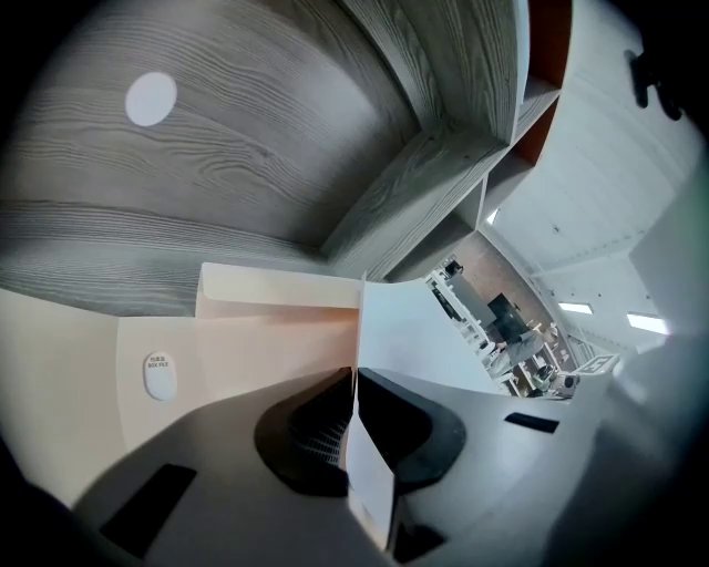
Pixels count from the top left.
Which one is less deep in the scene, the spot at pixel <291, 267> or the spot at pixel <331, 269>? -> The spot at pixel <291, 267> is closer.
Report the depth value at the spot at pixel <435, 266>. -> Somewhere near 428 millimeters.
Is the spot at pixel <486, 271> more remote from the camera than the spot at pixel <409, 133>? -> yep
Depth reading at the spot at pixel <421, 259>? -> Looks like 450 millimeters.
how far away is the spot at pixel <352, 166> from the spot at pixel <291, 267> -> Estimated: 172 millimeters.
does the camera sit more than 500 millimeters from the spot at pixel <352, 166> -> nope
